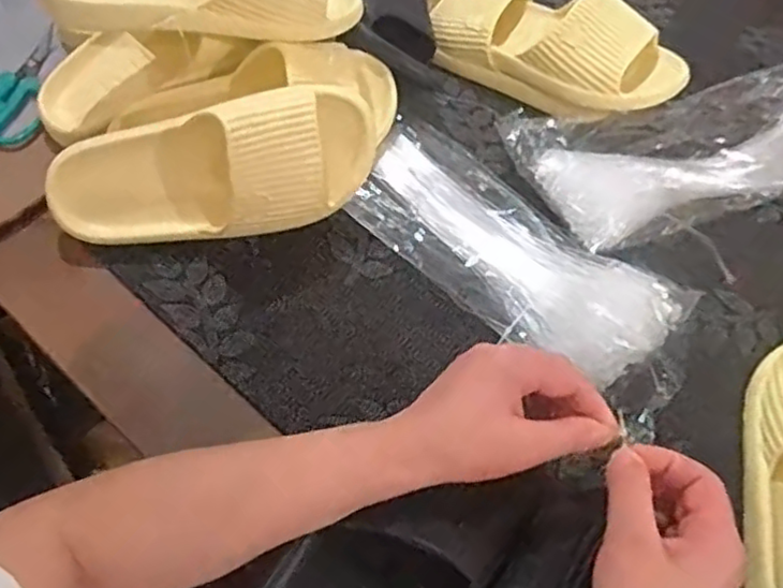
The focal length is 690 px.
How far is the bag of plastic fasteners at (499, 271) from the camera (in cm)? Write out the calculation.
Opposite edges: (373, 167), (659, 347)
Physical size parallel to the image plane ≈ 27.3 cm
Size in the image = √((659 − 373)² + (347 − 167)²) = 338 px
Distance from the camera = focal length × physical size ÷ size in the image = 690 × 27.3 ÷ 338 = 55.7 cm
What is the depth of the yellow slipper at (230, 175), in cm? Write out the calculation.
Opposite edges: (52, 217), (373, 137)
Physical size parallel to the image plane ≈ 25.2 cm
Size in the image = √((373 − 52)² + (217 − 137)²) = 331 px
Distance from the camera = focal length × physical size ÷ size in the image = 690 × 25.2 ÷ 331 = 52.5 cm
